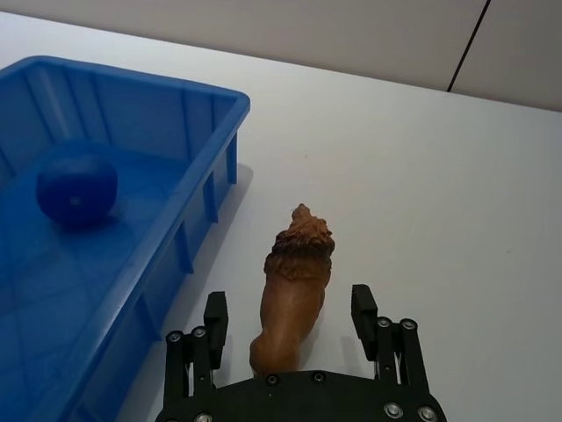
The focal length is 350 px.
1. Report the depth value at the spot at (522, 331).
~22.2 cm
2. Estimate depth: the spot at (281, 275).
~16.9 cm
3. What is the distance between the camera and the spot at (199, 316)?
~20.6 cm
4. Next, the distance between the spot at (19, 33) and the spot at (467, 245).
~59.3 cm
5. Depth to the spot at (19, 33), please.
~46.0 cm
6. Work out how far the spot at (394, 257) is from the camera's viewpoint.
~25.7 cm
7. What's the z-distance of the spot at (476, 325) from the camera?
~22.1 cm
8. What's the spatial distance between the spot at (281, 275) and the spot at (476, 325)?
~14.3 cm
